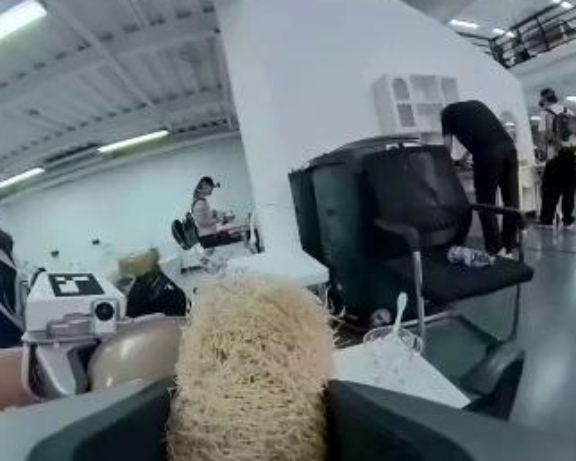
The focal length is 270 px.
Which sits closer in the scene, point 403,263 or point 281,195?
point 403,263

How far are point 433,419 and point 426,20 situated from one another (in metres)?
4.250

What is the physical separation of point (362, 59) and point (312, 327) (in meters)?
3.316

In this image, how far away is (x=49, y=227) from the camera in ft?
13.032

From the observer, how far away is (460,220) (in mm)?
1281

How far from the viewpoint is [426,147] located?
1.372 meters

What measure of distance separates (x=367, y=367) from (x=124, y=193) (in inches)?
198.12

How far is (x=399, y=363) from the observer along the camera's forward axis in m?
0.455

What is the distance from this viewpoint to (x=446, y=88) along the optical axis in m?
2.794

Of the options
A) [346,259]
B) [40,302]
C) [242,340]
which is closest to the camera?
[242,340]

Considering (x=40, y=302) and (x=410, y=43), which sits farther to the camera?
(x=410, y=43)

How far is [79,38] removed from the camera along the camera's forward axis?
170.1 cm

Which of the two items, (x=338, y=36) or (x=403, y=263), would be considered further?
(x=338, y=36)

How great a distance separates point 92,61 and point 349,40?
102.27 inches

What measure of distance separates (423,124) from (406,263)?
2.242 metres

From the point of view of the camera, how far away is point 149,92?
10.361ft

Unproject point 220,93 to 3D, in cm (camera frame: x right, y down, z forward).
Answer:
(-96.0, -206.5, 376.5)

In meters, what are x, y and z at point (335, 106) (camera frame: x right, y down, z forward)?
(0.500, -1.272, 2.678)

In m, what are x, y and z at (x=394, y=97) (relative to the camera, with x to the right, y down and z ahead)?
(1.126, -1.387, 2.652)

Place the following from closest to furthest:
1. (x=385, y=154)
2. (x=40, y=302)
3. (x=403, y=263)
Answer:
(x=40, y=302), (x=403, y=263), (x=385, y=154)

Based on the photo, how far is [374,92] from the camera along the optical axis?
2.755 meters

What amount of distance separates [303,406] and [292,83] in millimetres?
2908

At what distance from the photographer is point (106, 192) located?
13.957 feet
